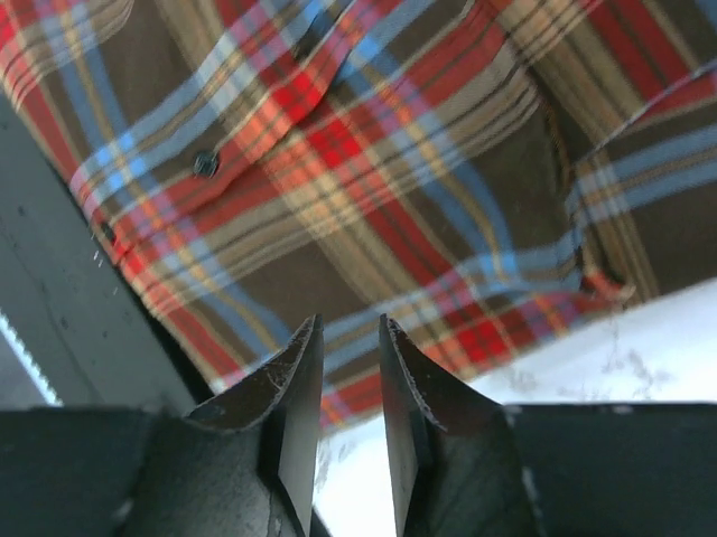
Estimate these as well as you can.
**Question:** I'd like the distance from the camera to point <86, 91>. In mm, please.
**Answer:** Depth: 195 millimeters.

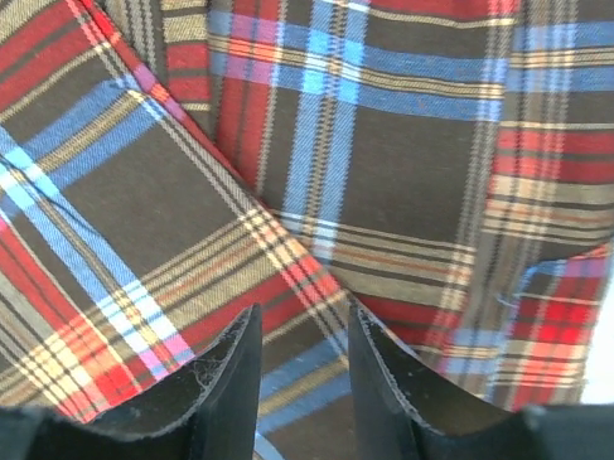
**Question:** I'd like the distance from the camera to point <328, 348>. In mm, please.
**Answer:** Depth: 177 millimeters.

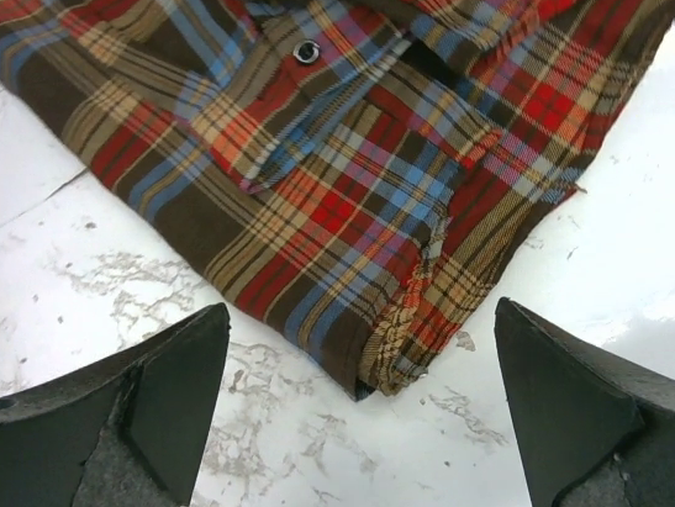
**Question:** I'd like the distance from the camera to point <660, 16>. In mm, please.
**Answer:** Depth: 200 millimeters.

